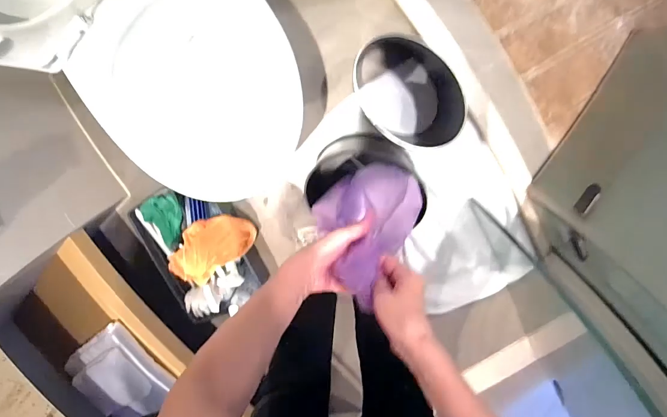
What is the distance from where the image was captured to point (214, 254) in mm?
885

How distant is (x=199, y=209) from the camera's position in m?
0.94

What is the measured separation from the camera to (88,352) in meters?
0.78

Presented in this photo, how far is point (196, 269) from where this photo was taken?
863 millimetres

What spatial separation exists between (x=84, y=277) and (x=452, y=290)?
1.05 meters

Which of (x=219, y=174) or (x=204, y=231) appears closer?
(x=219, y=174)

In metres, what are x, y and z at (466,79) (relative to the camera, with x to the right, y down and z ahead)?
(0.337, -0.338, 0.865)

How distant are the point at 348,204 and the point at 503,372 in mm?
1104

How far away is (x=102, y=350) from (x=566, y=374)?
1561 mm

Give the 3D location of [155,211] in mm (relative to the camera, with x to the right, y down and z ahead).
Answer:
(-486, 1, 925)

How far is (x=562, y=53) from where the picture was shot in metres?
0.84

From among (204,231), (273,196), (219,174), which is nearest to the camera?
(219,174)

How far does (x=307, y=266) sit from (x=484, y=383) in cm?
117.1

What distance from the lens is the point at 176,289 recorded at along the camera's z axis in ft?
3.38

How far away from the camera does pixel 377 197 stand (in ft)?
1.84

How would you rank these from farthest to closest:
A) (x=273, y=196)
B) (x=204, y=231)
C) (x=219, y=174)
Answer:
(x=273, y=196) → (x=204, y=231) → (x=219, y=174)

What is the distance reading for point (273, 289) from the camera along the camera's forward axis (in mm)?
439

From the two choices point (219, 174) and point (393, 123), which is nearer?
point (219, 174)

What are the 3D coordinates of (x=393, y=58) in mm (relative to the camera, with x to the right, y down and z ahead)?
(148, -384, 875)

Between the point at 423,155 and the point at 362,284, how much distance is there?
552 mm

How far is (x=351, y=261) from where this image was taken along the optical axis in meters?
0.48

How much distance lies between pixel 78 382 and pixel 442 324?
3.835 ft
